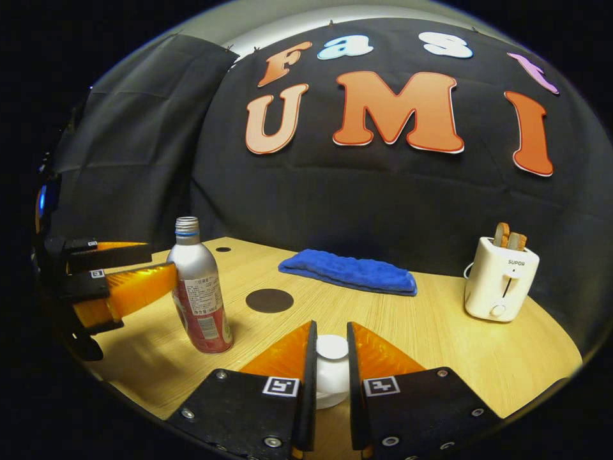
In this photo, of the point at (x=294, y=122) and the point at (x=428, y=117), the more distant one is the point at (x=294, y=122).
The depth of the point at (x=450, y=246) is 17.1 in.
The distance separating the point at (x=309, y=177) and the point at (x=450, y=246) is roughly 18.2 in.
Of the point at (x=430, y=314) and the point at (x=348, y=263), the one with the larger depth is the point at (x=348, y=263).
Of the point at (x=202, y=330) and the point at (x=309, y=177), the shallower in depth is the point at (x=202, y=330).
